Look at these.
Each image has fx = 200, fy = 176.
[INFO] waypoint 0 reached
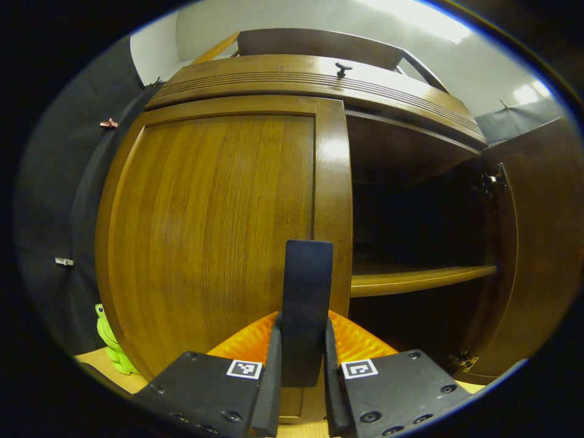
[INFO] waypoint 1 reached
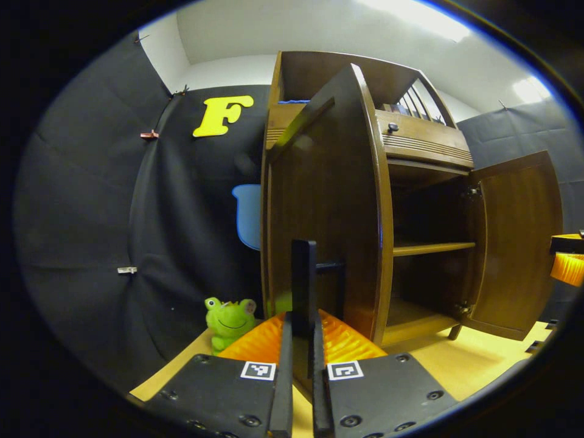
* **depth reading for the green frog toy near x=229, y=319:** 422 millimeters
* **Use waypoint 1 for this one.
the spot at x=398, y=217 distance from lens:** 740 millimeters
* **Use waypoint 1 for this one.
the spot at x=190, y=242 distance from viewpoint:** 742 millimeters
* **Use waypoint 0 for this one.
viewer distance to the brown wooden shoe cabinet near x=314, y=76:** 190 millimeters
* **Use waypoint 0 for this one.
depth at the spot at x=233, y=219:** 149 millimeters
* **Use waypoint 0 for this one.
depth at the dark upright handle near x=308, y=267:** 115 millimeters
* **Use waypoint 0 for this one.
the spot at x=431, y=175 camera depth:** 328 millimeters
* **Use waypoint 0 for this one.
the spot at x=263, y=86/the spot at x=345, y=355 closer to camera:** The spot at x=345, y=355
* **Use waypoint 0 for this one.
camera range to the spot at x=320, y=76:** 190 millimeters
